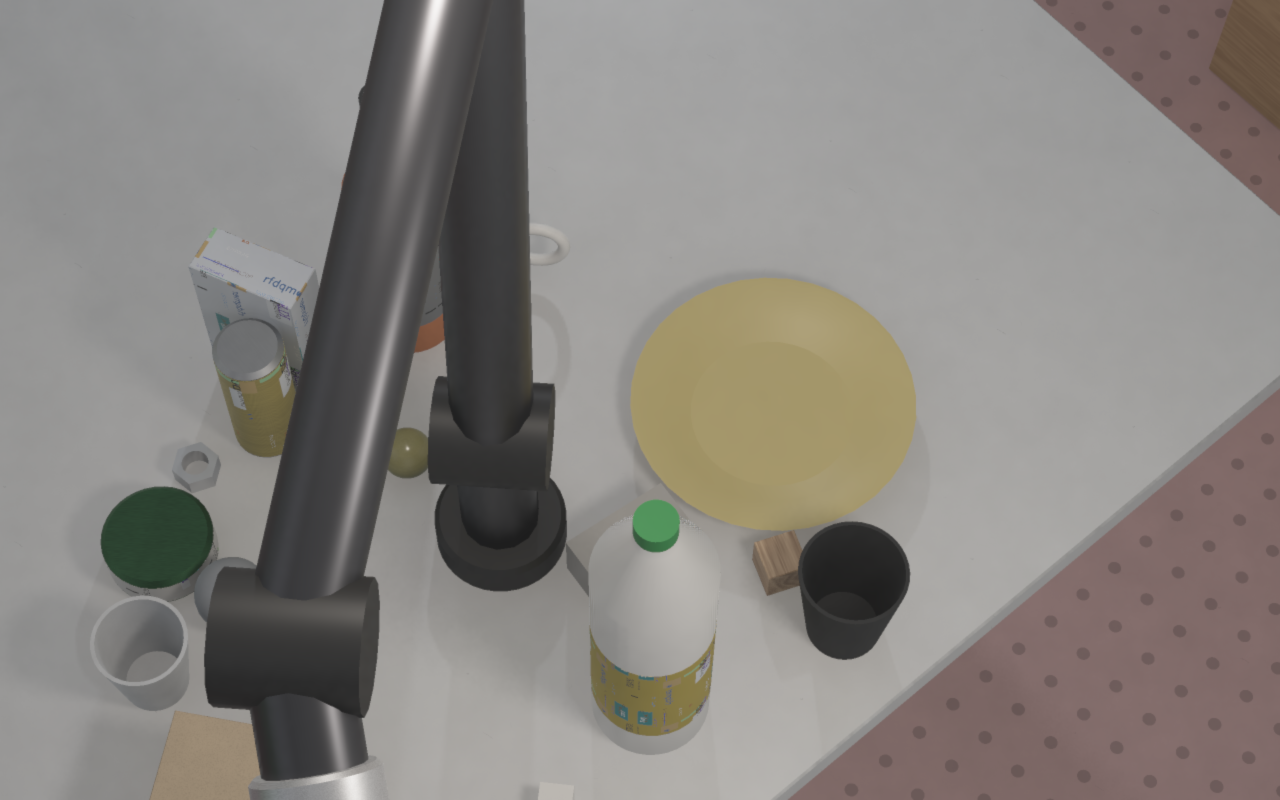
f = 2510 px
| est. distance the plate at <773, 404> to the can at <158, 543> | 0.49 meters. |
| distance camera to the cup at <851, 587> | 1.90 meters. |
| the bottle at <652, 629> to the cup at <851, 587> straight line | 0.30 meters. |
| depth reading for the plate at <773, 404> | 1.98 meters. |
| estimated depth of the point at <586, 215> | 2.06 meters. |
